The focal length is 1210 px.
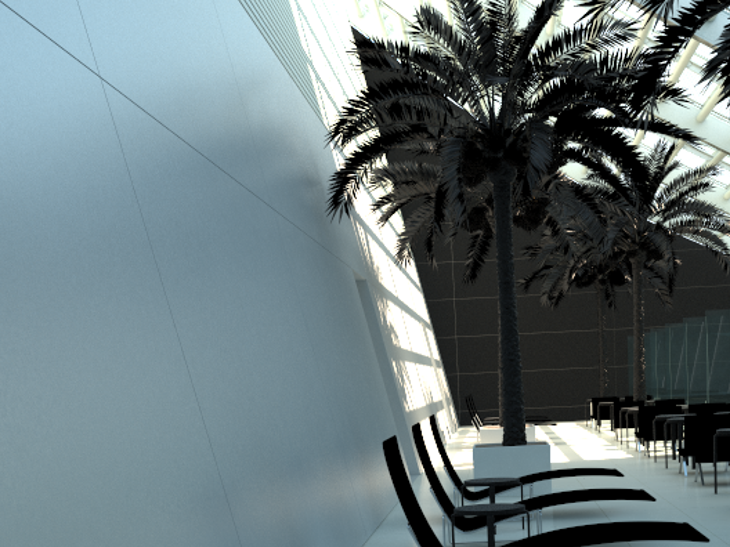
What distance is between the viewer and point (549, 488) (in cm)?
1518

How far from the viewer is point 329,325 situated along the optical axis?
13.6m

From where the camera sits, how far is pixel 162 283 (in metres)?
6.88

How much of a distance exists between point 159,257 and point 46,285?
77.9 inches

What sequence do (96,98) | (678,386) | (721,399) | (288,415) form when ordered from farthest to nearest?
(678,386)
(721,399)
(288,415)
(96,98)

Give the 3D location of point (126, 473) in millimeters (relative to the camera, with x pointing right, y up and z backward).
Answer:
(-1025, -849, -5204)

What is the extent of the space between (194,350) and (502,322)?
933 cm

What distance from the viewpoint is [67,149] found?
5.94 metres

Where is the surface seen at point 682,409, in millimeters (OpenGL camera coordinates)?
(6308, -2623, -23707)

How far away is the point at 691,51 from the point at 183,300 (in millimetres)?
18574

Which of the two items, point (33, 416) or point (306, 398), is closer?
point (33, 416)

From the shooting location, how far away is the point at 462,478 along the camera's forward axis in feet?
60.8

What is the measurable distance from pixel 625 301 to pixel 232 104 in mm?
30365

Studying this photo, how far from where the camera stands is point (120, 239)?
20.8 ft

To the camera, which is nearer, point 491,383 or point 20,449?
point 20,449

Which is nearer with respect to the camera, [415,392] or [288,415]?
[288,415]

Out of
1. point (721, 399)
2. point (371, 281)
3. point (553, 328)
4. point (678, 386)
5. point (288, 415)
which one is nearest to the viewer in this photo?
point (288, 415)

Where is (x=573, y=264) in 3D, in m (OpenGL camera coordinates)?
(5.04, 0.23, -29.75)

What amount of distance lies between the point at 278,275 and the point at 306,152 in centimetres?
566

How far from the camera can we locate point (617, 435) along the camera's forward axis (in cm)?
2659

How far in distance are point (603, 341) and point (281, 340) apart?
27996 millimetres

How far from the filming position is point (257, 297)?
31.8 ft

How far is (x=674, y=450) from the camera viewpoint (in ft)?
66.1
